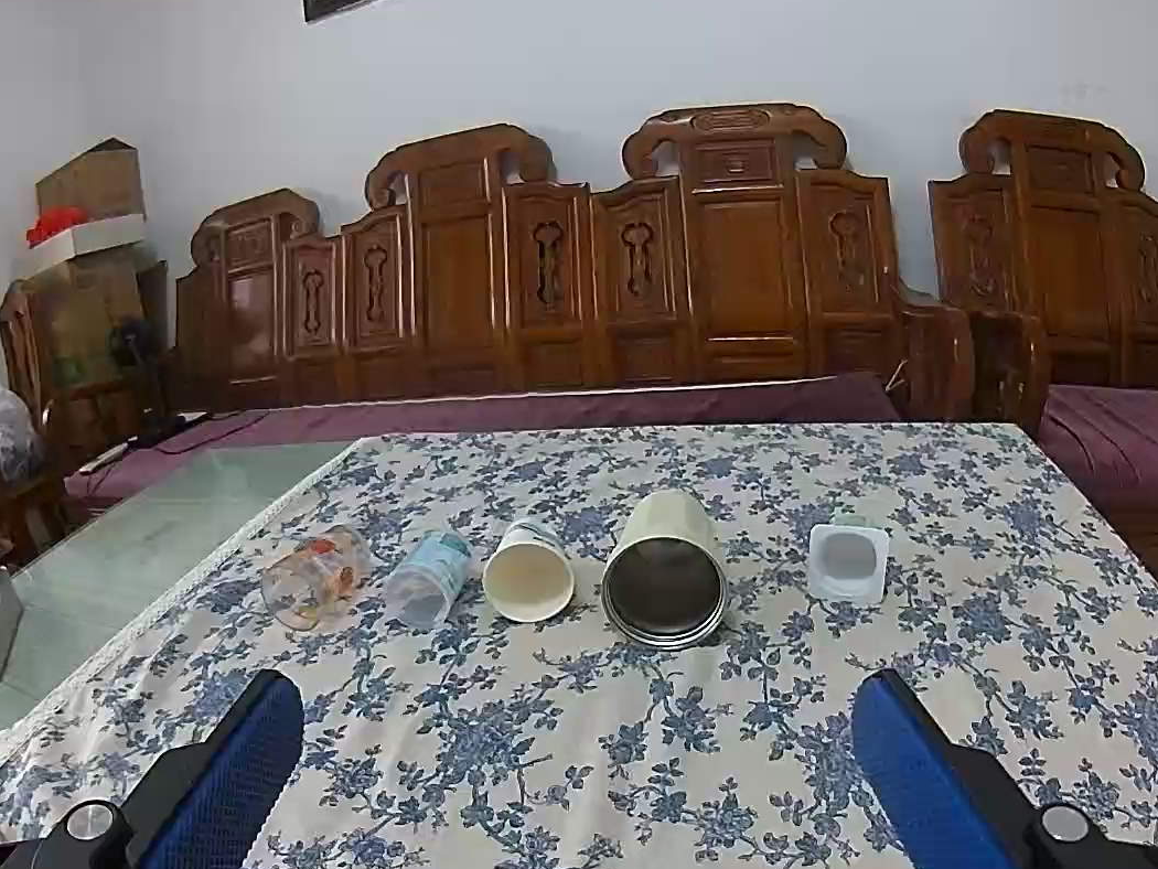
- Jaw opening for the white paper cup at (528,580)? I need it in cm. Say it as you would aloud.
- seven centimetres
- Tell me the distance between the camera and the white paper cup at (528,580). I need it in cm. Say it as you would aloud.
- fifty-four centimetres
